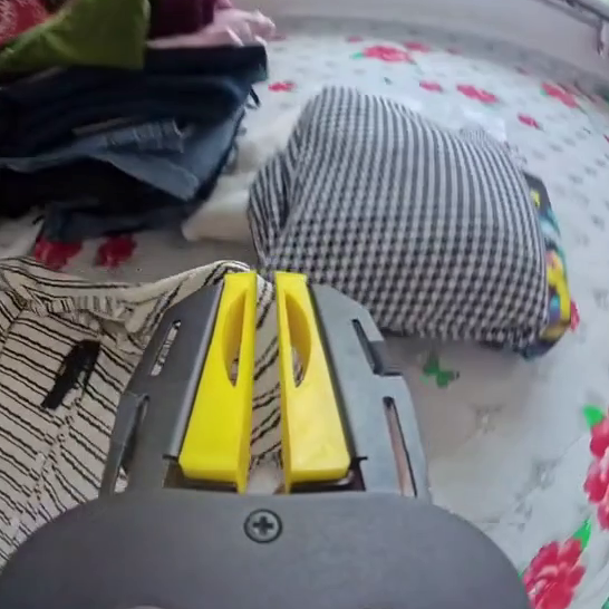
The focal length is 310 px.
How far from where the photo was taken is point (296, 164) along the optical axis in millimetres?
333

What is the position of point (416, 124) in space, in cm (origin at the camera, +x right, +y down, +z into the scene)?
(14.0, -20.8, 32.5)

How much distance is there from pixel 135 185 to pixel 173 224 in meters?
0.101

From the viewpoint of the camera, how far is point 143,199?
396 mm

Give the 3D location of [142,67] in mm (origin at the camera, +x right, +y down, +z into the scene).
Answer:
(-150, -231, 221)

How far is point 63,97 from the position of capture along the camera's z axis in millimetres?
222

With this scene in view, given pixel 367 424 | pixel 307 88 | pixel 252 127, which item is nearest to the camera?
pixel 367 424

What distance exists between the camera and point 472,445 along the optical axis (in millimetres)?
315

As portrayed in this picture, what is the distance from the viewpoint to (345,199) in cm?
29.1

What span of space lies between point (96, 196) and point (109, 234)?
0.106 meters

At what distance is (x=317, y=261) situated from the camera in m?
0.293

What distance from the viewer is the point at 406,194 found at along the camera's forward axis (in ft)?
0.922

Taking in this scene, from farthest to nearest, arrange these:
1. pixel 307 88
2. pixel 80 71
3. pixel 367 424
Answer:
pixel 307 88, pixel 80 71, pixel 367 424

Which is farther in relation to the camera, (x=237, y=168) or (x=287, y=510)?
(x=237, y=168)

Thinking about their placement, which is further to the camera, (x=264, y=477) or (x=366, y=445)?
(x=264, y=477)

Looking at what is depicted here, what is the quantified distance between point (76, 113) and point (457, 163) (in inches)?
16.15

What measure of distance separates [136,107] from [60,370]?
14.20 inches

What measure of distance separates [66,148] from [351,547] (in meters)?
0.418

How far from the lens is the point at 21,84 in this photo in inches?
7.71

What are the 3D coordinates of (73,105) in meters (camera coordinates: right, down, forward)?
(-0.241, -0.214, 0.230)

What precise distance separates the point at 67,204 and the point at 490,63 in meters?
1.446

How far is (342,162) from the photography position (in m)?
0.306

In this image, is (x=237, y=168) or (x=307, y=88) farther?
(x=307, y=88)
